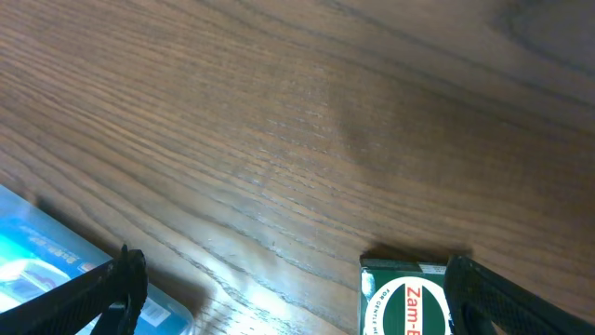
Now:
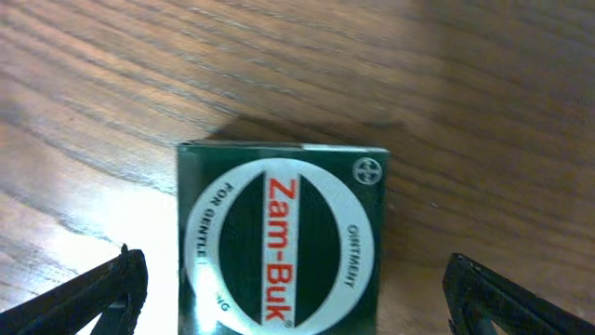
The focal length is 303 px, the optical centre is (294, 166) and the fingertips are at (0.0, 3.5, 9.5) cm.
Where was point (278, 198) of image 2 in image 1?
[411, 296]
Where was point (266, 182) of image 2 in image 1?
[405, 289]
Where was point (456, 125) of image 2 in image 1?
[506, 253]
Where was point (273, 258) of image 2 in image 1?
[410, 327]
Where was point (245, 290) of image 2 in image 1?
out of view
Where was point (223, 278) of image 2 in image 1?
out of view
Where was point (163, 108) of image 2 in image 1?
[338, 239]
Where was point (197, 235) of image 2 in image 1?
[372, 313]
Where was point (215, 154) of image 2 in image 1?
[380, 274]
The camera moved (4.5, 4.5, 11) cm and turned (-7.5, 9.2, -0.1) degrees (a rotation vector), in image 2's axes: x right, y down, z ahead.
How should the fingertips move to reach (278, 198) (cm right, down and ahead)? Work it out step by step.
Same point in image 1: (411, 296)
Lens distortion: small
With the camera's turn undone = (411, 296) rotated by (7.5, -9.2, 0.1) degrees = (354, 247)
Parallax in x = 354 − 278 = 76 px
Pixels from centre = 354 − 294 = 60 px
Depth = (focal length × move right − pixels from centre × move ahead) ÷ parallax = (303 × 4.5 − 60 × 11) ÷ 76 = (1363.5 − 660) ÷ 76 = 703.5 ÷ 76 = 9.3 cm
Right of the camera = (x − centre x) × depth ÷ focal length = (278 − 294) × 9.3 ÷ 303 = -0.5 cm
Down from the camera = (y − centre y) × depth ÷ focal length = (198 − 166) × 9.3 ÷ 303 = 1.0 cm
Offset = (right, down, depth) − fingertips = (-0.5, 1.0, 9.3) − (0.0, 3.5, 9.5) = (-0.5, -2.5, -0.2) cm
Between the fingers? no
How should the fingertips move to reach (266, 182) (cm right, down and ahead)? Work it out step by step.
Same point in image 1: (405, 289)
Lens distortion: small
With the camera's turn undone = (405, 289) rotated by (7.5, -9.2, 0.1) degrees = (349, 241)
Parallax in x = 349 − 266 = 83 px
Pixels from centre = 349 − 294 = 55 px
Depth = (focal length × move right − pixels from centre × move ahead) ÷ parallax = (303 × 4.5 − 55 × 11) ÷ 83 = (1363.5 − 605) ÷ 83 = 758.5 ÷ 83 = 9.1 cm
Right of the camera = (x − centre x) × depth ÷ focal length = (266 − 294) × 9.1 ÷ 303 = -0.8 cm
Down from the camera = (y − centre y) × depth ÷ focal length = (182 − 166) × 9.1 ÷ 303 = 0.5 cm
Offset = (right, down, depth) − fingertips = (-0.8, 0.5, 9.1) − (0.0, 3.5, 9.5) = (-0.8, -3.0, -0.4) cm
Between the fingers? no
